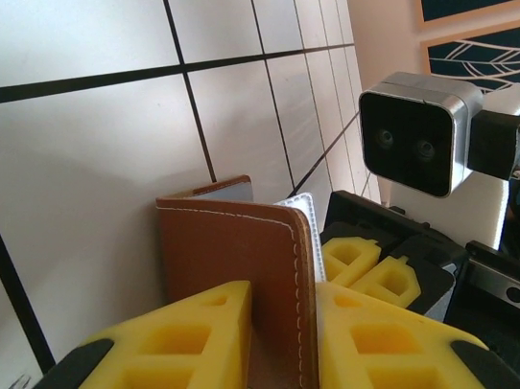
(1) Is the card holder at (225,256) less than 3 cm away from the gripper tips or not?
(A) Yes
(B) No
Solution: A
